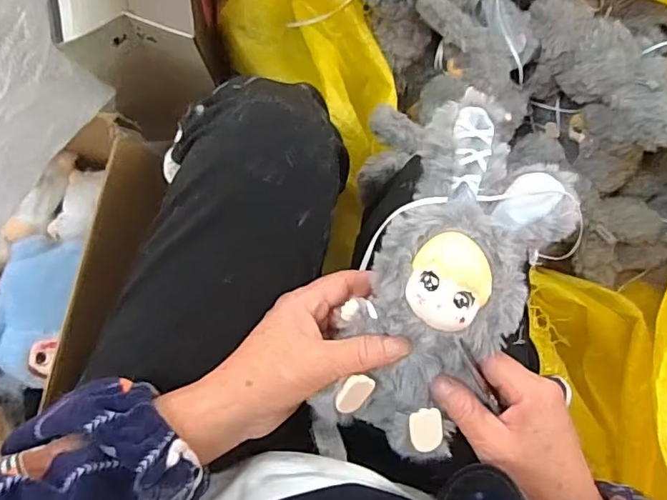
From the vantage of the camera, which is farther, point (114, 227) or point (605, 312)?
point (605, 312)

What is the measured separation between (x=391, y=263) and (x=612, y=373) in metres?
0.472

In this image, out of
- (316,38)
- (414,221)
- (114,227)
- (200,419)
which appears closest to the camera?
(200,419)

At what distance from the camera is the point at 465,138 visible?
0.356 m

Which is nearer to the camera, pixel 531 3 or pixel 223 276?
pixel 223 276

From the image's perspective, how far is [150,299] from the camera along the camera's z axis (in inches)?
13.51

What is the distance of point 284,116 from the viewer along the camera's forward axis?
327mm

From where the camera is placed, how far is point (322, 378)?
0.303m

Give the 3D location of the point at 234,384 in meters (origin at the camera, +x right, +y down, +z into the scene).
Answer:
(-0.055, 0.075, 0.301)

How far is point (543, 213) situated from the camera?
0.355 meters

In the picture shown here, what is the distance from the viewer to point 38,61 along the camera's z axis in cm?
41.6

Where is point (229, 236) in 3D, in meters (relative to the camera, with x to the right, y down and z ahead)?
(-0.063, -0.008, 0.325)

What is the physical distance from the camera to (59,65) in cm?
44.4

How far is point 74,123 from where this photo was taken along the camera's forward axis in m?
0.444

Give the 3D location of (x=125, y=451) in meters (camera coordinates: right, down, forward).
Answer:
(-0.102, 0.100, 0.270)

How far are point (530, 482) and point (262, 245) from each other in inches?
8.20

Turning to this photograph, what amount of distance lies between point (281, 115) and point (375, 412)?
0.628 feet

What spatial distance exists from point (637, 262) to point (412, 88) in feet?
1.292

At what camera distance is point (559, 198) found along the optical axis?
0.363m

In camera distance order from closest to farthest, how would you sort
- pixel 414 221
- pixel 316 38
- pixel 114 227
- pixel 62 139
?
pixel 414 221
pixel 62 139
pixel 114 227
pixel 316 38

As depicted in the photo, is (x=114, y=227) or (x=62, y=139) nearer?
(x=62, y=139)

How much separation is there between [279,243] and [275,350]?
6.7 centimetres

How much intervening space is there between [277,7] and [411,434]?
0.505m
